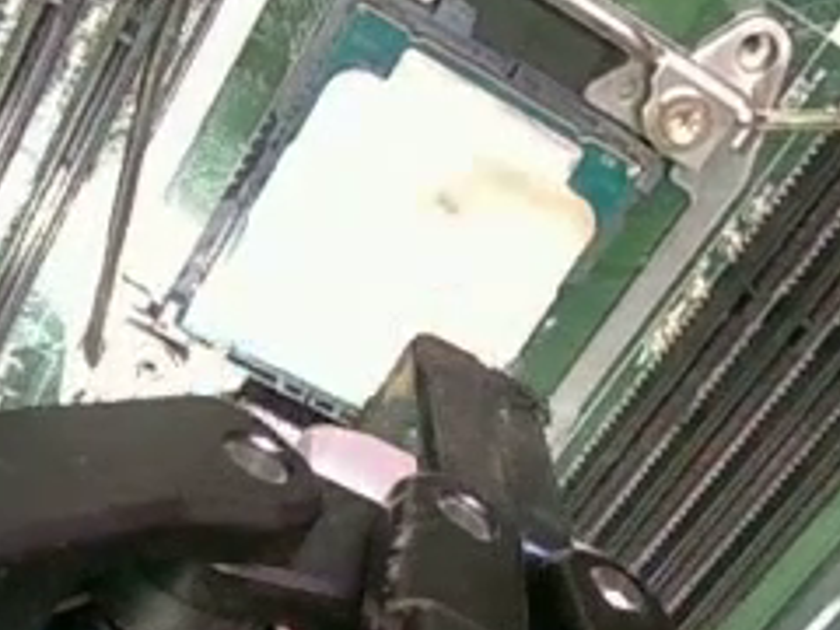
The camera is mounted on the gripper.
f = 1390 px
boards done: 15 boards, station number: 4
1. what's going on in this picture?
a black gripper is reaching over a green circuit board, close to a shiny processor sitting in its socket with rows of long slots on both sides.
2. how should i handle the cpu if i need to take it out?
release the latch first, then lift it straight up by its edges without touching the contacts.
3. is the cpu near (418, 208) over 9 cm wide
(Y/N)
N
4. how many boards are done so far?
15 boards
